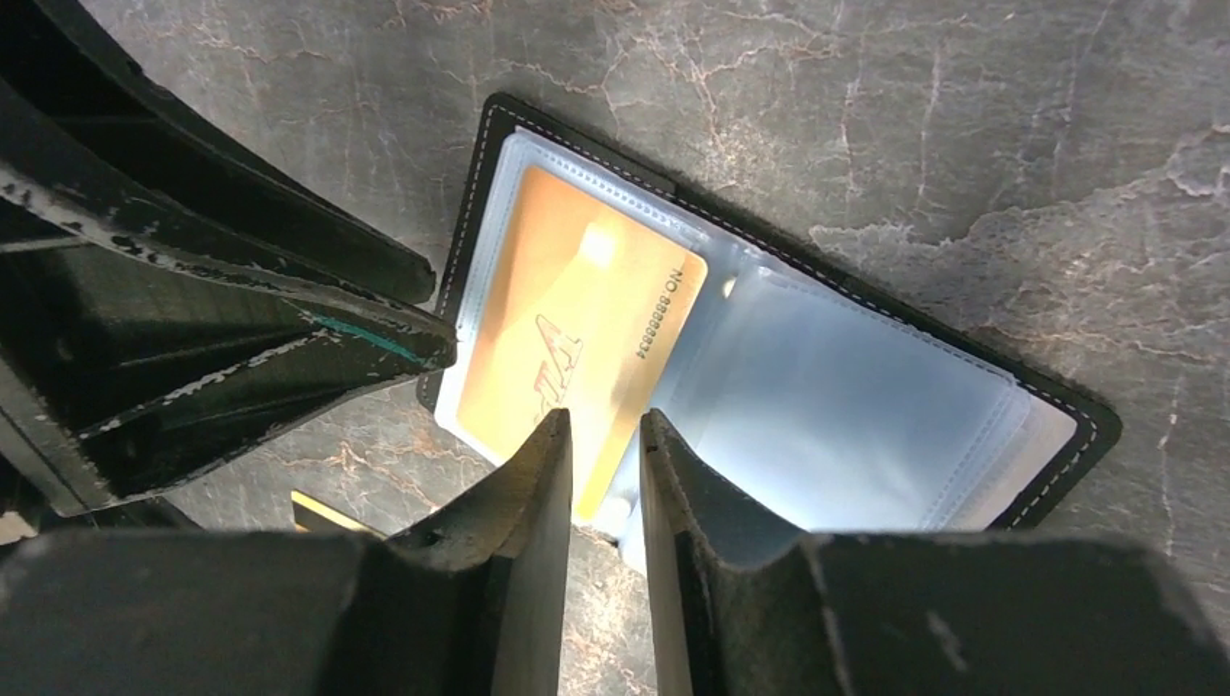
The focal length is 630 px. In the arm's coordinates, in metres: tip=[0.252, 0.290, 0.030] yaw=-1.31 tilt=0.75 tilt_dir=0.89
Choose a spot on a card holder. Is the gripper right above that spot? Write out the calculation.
Card holder: pixel (878, 427)
Where the gripper would land: (633, 399)
Offset right in the image ≈ 0.060 m
Offset up in the image ≈ 0.006 m, ignoring height (the point only appears below the landing spot because of the viewpoint)
Image right, in the arm's axes = (cos(yaw), sin(yaw)) = (cos(-1.31), sin(-1.31)) = (0.258, -0.966)
Image up, in the arm's axes = (-sin(yaw), cos(yaw)) = (0.966, 0.258)
Move = offset right · image right + offset up · image up = 0.060 · (0.258, -0.966) + 0.006 · (0.966, 0.258) = (0.021, -0.056) m
New position = tip + move = (0.252, 0.290) + (0.021, -0.056) = (0.273, 0.234) m
Distance to move = √(0.021² + (-0.056)²) = 0.060 m
Lined up (within 0.02 m)? 0.060 ≥ 0.02, so no
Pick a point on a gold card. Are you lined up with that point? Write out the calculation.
Gold card: pixel (595, 283)
Where the gripper would land: (633, 399)
Offset right in the image ≈ -0.009 m
Offset up in the image ≈ 0.030 m
Image right, in the arm's axes = (cos(yaw), sin(yaw)) = (cos(-1.31), sin(-1.31)) = (0.258, -0.966)
Image up, in the arm's axes = (-sin(yaw), cos(yaw)) = (0.966, 0.258)
Move = offset right · image right + offset up · image up = -0.009 · (0.258, -0.966) + 0.030 · (0.966, 0.258) = (0.027, 0.016) m
New position = tip + move = (0.252, 0.290) + (0.027, 0.016) = (0.279, 0.306) m
Distance to move = √(0.027² + 0.016²) = 0.031 m
Lined up (within 0.02 m)? 0.031 ≥ 0.02, so no
